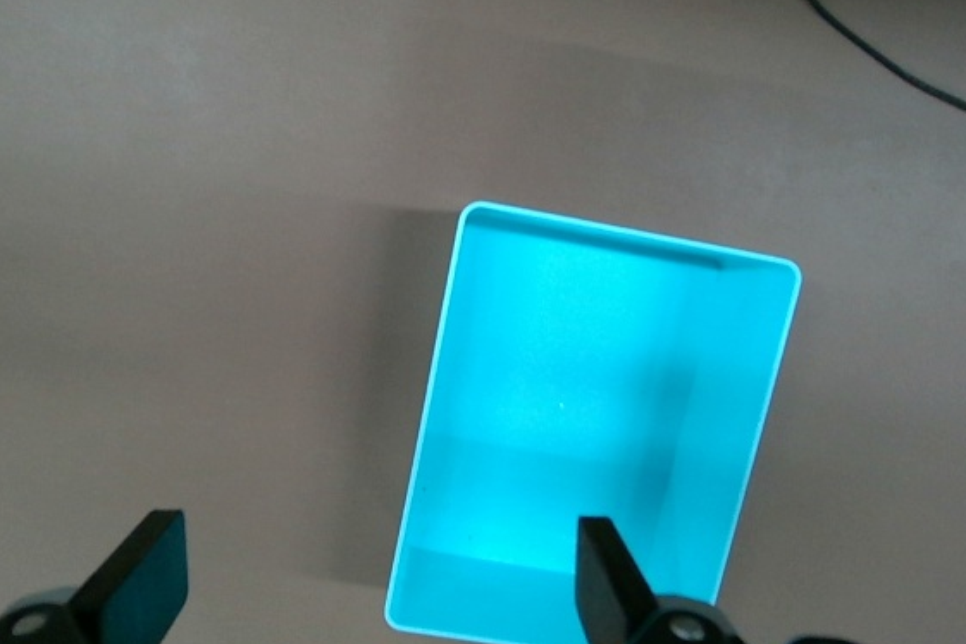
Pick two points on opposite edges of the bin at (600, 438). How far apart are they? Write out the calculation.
True size: about 25.7 cm
Edge pixels: (423, 412), (749, 474)
Size in pixels = sqrt((749 - 423)^2 + (474 - 412)^2) = 332 px
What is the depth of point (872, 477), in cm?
58.7
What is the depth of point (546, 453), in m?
0.579
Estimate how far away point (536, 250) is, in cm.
55.4
